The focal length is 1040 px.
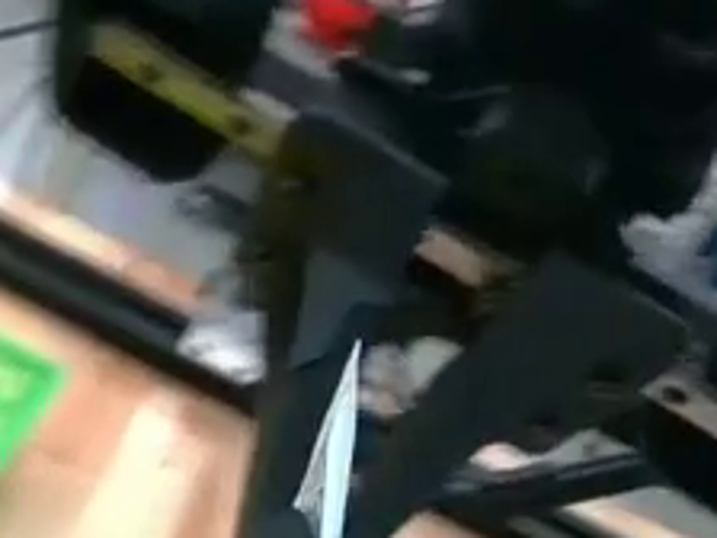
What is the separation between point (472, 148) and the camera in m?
0.201

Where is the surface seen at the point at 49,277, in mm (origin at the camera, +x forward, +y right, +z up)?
(654, -200, -5)

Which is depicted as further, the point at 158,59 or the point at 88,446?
the point at 88,446

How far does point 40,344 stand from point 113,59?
1.390ft

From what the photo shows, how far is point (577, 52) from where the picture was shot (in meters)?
0.197

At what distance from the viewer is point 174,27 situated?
8.05 inches

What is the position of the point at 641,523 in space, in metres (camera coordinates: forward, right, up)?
(0.822, 0.218, -0.200)

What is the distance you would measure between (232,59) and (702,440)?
12.4 centimetres

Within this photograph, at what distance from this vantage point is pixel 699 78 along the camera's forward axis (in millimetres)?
185

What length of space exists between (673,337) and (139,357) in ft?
1.656

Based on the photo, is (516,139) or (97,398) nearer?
(516,139)

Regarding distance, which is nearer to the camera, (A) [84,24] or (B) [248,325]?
(A) [84,24]

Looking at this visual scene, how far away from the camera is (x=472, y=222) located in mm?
206

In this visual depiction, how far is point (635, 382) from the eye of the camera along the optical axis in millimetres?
186

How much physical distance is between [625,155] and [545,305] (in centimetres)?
3.6

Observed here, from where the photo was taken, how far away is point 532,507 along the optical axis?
0.681 m

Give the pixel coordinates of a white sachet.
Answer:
(328, 488)

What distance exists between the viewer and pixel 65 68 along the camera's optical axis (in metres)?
0.211
